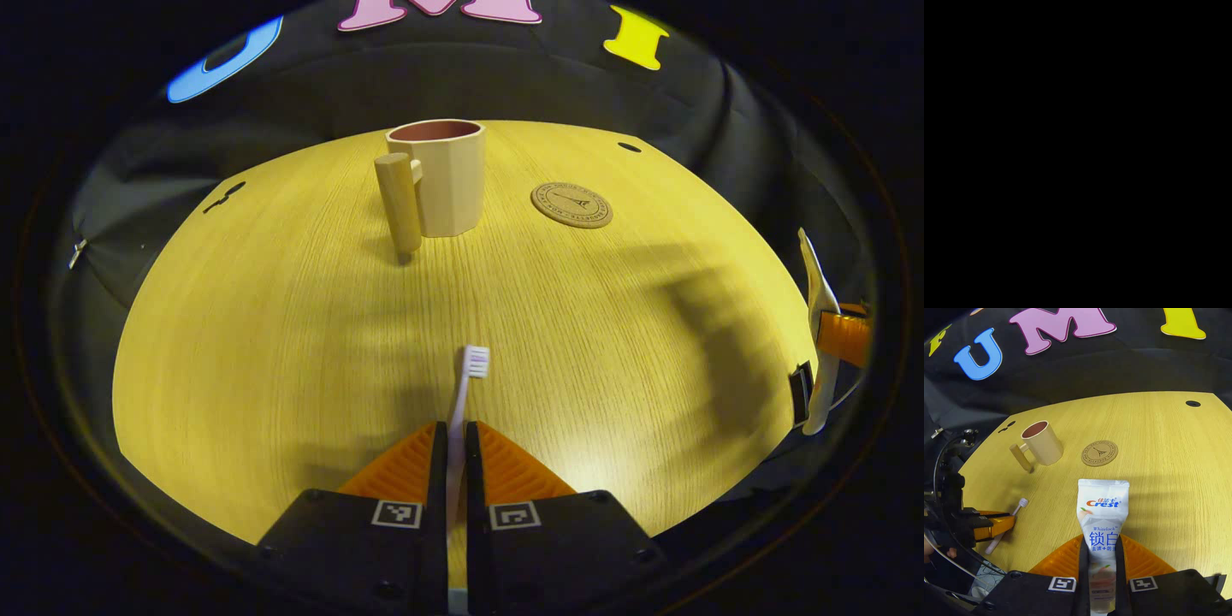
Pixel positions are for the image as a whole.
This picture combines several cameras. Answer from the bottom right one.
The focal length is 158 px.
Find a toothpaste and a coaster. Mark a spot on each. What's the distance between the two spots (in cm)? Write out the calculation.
Toothpaste: pixel (1102, 518), depth ≈ 12.8 cm
Coaster: pixel (1099, 453), depth ≈ 38.2 cm
Gap across the image ≈ 9.0 cm
Depth gap = 38.2 - 12.8 = 25.4 cm
Straight-line distance = √(gap across the image² + depth gap²) = √(9.0² + 25.4²) = 26.9 cm
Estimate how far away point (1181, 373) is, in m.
0.45
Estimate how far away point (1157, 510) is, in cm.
23.8
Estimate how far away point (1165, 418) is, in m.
0.42
